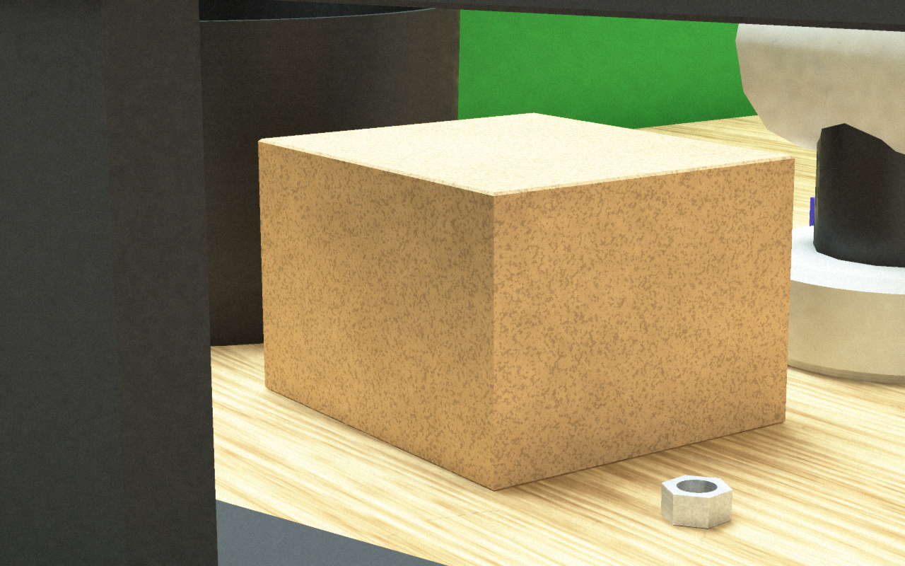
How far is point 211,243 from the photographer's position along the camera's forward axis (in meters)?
0.64

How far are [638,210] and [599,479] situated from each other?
75 mm

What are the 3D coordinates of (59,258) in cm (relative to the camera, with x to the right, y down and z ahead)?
(-7.7, -0.5, 35.7)

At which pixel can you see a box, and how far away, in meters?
(527, 289), 0.485 meters

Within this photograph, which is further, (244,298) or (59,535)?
(244,298)

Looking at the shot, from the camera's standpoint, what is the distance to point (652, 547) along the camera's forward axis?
1.477ft

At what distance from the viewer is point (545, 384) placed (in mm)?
495

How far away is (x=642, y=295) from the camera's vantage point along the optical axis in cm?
50.9

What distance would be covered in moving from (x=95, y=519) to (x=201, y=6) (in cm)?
48.0

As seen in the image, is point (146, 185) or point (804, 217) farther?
point (804, 217)

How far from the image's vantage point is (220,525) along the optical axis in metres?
0.44

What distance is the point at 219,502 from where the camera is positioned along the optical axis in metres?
0.45

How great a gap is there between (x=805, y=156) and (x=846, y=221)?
479mm

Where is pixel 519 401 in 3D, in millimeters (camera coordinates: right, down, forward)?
(18, 32, 490)

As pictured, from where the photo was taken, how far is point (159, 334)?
1.179ft

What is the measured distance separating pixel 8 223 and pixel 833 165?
33.4 cm

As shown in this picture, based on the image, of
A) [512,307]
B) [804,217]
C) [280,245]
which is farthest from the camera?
[804,217]

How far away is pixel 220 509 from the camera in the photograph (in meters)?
0.45
